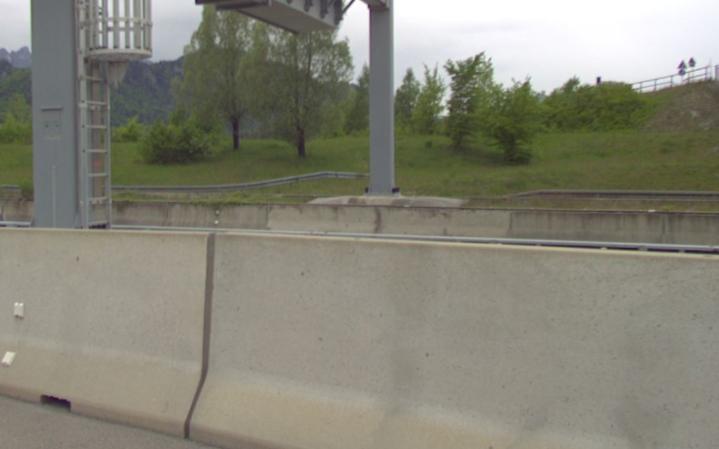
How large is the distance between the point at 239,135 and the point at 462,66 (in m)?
16.2

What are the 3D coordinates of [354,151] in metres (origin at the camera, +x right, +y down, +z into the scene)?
(-0.47, -5.14, 55.89)

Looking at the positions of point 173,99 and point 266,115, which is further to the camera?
point 173,99

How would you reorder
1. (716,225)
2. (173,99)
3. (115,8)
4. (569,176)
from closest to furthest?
(115,8), (716,225), (569,176), (173,99)

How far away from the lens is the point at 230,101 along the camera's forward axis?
54565 millimetres

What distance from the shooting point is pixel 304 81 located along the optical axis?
48.6 metres

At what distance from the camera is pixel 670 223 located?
20.3m

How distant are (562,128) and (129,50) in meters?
56.6

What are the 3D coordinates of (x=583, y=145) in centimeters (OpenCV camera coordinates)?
(1480, -526, 5518)

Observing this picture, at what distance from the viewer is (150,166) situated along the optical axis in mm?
54708

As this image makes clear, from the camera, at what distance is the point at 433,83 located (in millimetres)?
63483

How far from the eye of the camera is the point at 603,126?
60.4m

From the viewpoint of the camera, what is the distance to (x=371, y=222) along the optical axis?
2236cm

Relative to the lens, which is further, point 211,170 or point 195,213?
point 211,170

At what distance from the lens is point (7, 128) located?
71059 mm

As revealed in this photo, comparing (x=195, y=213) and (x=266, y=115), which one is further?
(x=266, y=115)

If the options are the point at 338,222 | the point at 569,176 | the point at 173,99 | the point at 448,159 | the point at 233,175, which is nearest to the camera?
the point at 338,222

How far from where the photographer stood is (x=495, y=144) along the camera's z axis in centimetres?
5638

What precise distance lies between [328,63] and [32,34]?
4107cm

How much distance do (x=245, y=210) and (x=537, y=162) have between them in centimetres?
3333

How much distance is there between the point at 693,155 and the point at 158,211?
3990 centimetres

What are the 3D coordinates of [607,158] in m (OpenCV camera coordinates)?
(15.74, -4.27, 53.48)

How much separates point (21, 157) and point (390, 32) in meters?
48.2
